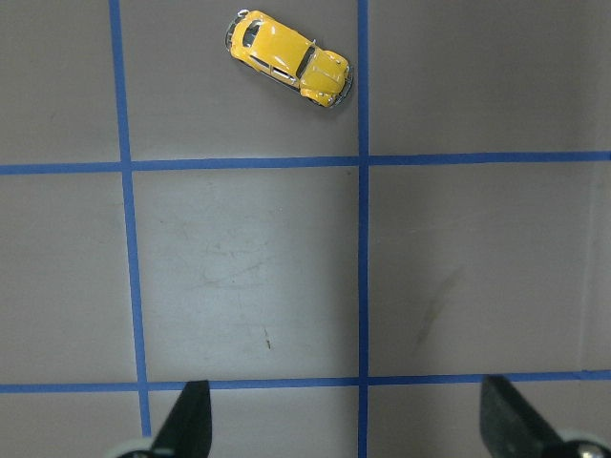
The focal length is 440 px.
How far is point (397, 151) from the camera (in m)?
0.45
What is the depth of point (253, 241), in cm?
46.3
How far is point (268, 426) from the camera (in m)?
0.49
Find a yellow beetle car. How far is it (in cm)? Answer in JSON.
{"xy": [258, 40], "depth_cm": 41.3}
